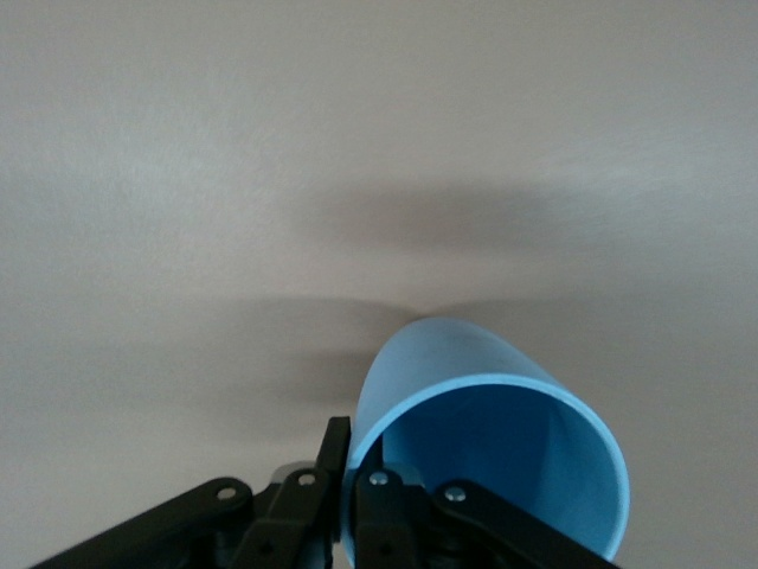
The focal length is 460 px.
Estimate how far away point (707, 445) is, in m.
0.250
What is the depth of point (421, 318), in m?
0.226
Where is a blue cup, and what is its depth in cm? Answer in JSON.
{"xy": [462, 408], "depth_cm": 22.7}
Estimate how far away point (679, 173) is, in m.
0.220
